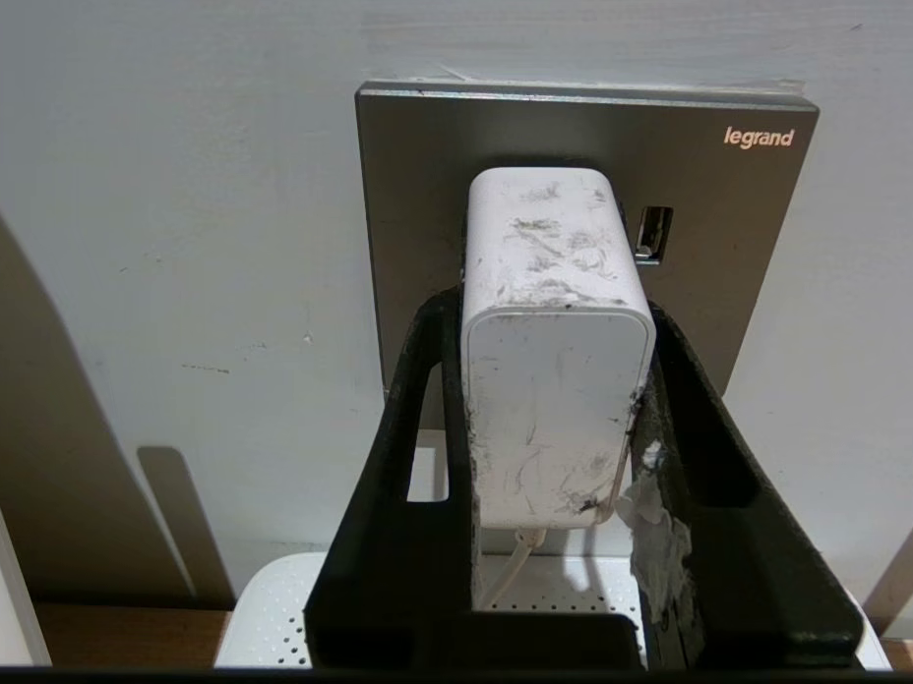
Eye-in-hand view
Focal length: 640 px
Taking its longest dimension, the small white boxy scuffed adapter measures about 3 inches.
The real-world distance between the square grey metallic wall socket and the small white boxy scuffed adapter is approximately 2 inches.
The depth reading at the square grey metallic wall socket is 5 inches.
